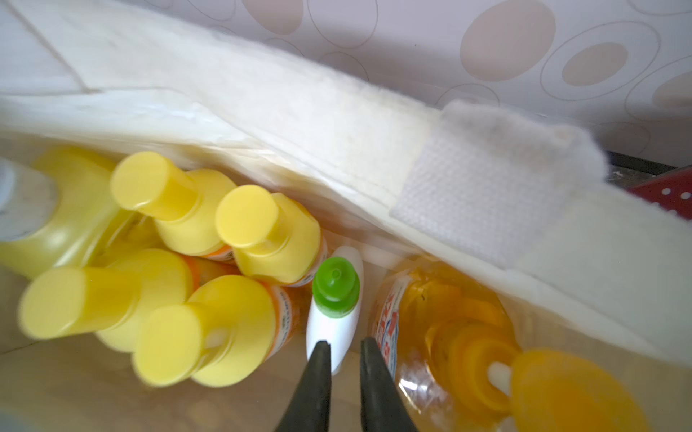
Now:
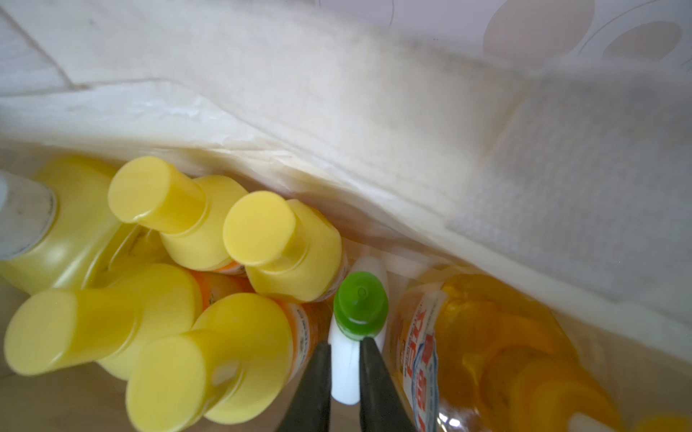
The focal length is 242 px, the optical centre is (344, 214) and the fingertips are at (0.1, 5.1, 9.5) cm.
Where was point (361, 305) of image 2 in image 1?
[335, 285]
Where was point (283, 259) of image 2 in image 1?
[268, 243]
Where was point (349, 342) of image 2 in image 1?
[325, 318]
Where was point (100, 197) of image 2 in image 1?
[99, 187]
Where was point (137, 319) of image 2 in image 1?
[136, 296]
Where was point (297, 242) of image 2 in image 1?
[280, 229]
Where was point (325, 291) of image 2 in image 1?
[305, 274]
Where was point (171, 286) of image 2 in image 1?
[164, 268]
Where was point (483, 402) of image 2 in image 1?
[432, 363]
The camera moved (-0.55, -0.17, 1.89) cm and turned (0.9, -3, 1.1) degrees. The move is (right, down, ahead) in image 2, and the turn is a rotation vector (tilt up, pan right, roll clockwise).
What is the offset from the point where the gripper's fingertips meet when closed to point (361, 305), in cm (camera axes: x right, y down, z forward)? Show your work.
Match in image 1: (335, 285)
Lens distortion: small
Corrected for the turn = (335, 285) rotated by (-0.9, 3, -1.1) degrees = (349, 289)
Shift in y = 289 − 305 = -16 px
Pixels from centre = 289 − 214 = 75 px
Depth = (focal length × move down − pixels from centre × move ahead) / shift = (242 × (-0.17) − 75 × 1.89) / (-16) = (-41.14 − 141.75) / (-16) = -182.89 / (-16) = 11.4 cm
Right of the camera ≈ 0.8 cm
Down from the camera ≈ 4.0 cm
From the fingertips = (right, down, depth) − fingertips = (0.8, 4.0, 11.4) − (0.1, 5.1, 9.5) = (0.7, -1.1, 1.9) cm
Would the fingertips close on that exact spot? no
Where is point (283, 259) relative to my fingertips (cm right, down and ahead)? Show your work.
Match in image 1: (268, 243)
Lens distortion: small
Corrected for the turn = (268, 243) rotated by (-0.9, 3, -1.1) degrees = (282, 248)
Shift in y = 248 − 259 = -11 px
Pixels from centre = 248 − 214 = 34 px
Depth = (focal length × move down − pixels from centre × move ahead) / shift = (242 × (-0.17) − 34 × 1.89) / (-11) = (-41.14 − 64.26) / (-11) = -105.4 / (-11) = 9.6 cm
Right of the camera = (x − centre x) × depth / focal length = (283 − 344) × 9.6 / 242 = -2.4 cm
Down from the camera = (y − centre y) × depth / focal length = (259 − 214) × 9.6 / 242 = 1.8 cm
From the fingertips = (right, down, depth) − fingertips = (-2.4, 1.8, 9.6) − (0.1, 5.1, 9.5) = (-2.5, -3.3, 0.1) cm
Would the fingertips close on that exact spot? no
